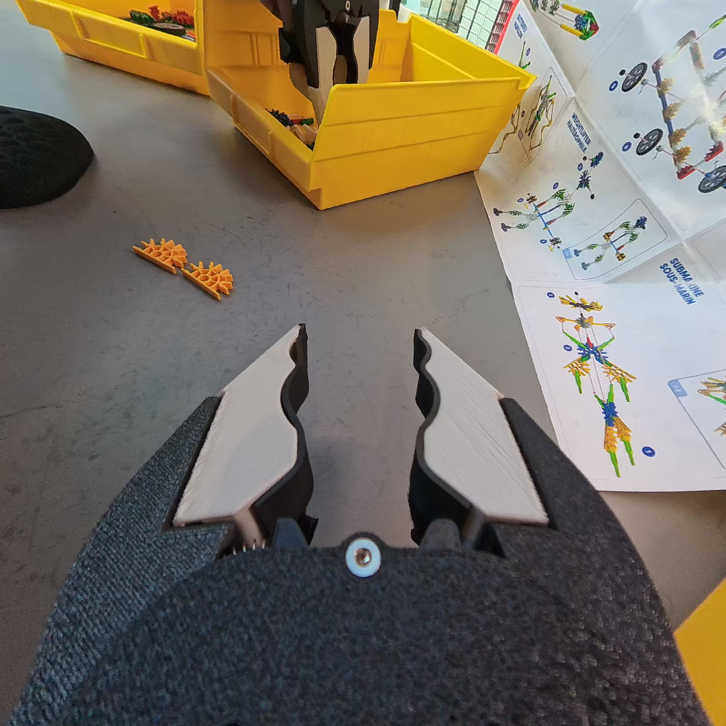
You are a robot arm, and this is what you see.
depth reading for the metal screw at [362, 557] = 0.05 metres.
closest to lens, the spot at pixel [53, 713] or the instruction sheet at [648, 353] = The spot at pixel [53, 713].
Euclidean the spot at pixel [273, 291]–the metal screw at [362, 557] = 0.22 metres.
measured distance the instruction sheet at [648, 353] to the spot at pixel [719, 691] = 0.20 metres.
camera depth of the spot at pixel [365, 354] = 0.22 metres.
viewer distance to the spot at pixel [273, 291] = 0.24 metres.
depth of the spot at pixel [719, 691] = 0.12 metres.
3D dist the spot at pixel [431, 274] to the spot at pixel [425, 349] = 0.19 metres.
